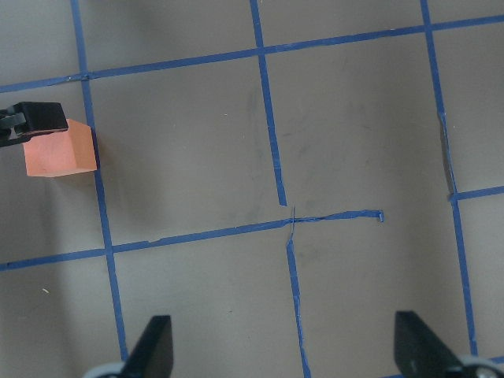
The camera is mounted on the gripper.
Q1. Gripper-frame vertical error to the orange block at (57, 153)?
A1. up: 72 mm

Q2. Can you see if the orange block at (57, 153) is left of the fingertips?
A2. yes

